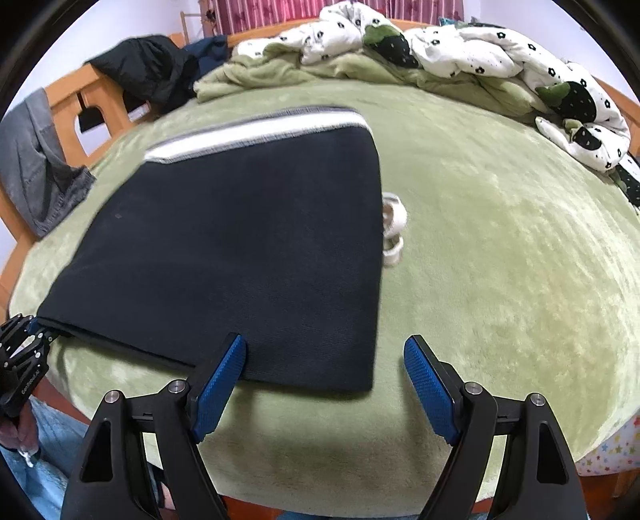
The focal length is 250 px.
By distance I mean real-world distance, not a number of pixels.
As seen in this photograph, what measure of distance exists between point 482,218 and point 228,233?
0.712ft

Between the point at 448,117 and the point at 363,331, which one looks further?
the point at 448,117

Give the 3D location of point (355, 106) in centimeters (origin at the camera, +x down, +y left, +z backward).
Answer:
(-32.5, -6.0, -40.2)

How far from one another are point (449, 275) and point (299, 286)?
0.108 m

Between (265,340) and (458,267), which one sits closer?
(265,340)

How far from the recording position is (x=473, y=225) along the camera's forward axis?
0.624 feet

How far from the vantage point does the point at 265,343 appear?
117 mm

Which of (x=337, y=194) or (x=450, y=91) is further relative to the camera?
(x=450, y=91)

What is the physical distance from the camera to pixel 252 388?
12.6 centimetres

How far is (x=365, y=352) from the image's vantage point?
11.8 cm

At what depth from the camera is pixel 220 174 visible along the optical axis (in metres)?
0.186

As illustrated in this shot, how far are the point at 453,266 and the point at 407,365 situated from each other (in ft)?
0.296

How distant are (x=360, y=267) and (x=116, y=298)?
0.163 meters

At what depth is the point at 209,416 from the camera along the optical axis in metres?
0.066

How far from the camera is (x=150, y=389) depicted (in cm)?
12.4

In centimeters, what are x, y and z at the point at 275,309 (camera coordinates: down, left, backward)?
(1.9, 2.5, -12.4)

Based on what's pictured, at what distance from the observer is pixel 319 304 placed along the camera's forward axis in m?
0.123
